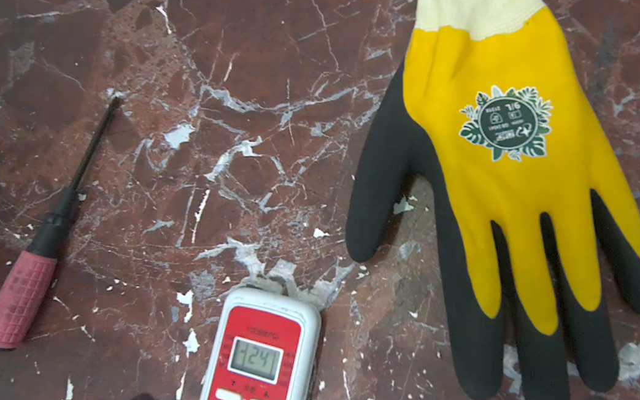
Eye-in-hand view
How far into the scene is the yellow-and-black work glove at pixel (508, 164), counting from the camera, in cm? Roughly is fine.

19 centimeters.

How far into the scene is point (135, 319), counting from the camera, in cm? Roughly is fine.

27 centimeters.

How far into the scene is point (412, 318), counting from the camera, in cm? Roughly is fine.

22 centimeters.

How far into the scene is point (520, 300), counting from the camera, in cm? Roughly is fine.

17 centimeters.

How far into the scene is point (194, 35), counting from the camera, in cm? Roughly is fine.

30 centimeters.

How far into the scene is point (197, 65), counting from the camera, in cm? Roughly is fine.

30 centimeters.

